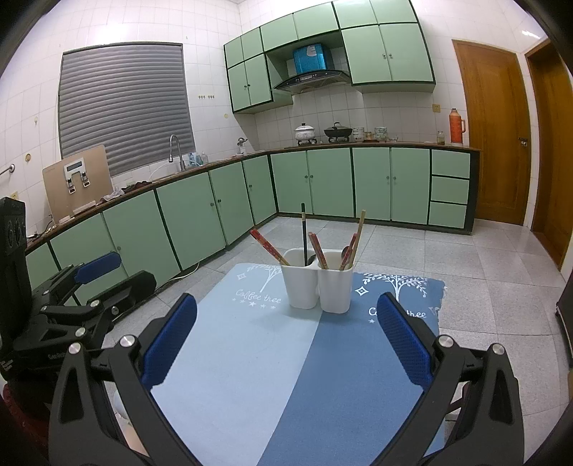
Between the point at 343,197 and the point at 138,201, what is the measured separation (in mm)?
1792

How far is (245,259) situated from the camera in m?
1.772

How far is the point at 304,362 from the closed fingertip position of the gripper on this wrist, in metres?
0.299

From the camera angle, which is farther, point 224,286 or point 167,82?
point 167,82

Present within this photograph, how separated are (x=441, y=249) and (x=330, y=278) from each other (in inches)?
60.48

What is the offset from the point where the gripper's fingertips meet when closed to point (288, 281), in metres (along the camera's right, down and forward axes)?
(0.003, 0.064, 0.329)

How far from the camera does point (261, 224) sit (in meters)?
2.401

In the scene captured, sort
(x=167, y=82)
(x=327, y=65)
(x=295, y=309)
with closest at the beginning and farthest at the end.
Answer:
(x=295, y=309) → (x=167, y=82) → (x=327, y=65)

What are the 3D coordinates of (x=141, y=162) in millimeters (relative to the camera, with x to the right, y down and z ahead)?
(-1346, -670, 1637)

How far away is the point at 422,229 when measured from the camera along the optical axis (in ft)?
5.799

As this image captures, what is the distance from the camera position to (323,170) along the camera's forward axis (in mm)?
2077

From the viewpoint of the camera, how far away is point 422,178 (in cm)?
158.6

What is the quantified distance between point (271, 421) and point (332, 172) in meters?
2.050

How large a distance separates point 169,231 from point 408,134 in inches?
95.87

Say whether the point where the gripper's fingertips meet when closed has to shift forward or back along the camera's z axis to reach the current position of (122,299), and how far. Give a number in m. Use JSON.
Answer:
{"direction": "back", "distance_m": 0.029}

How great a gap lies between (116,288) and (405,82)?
2.178m

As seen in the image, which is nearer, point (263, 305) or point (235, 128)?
point (263, 305)

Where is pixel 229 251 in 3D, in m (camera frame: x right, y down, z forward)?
(-0.527, 0.152, 1.951)

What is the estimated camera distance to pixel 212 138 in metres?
2.277

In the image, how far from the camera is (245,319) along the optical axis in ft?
1.565

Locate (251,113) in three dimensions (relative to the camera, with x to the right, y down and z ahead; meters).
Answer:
(-0.483, -1.656, 2.653)

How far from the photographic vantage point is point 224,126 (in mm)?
2380

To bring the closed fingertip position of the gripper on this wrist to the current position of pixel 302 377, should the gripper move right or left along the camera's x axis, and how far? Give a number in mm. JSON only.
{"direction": "right", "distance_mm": 26}

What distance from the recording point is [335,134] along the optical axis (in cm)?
204.7

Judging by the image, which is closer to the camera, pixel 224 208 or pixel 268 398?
pixel 268 398

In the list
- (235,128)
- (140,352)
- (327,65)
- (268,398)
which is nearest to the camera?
(140,352)

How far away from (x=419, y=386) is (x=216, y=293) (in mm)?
536
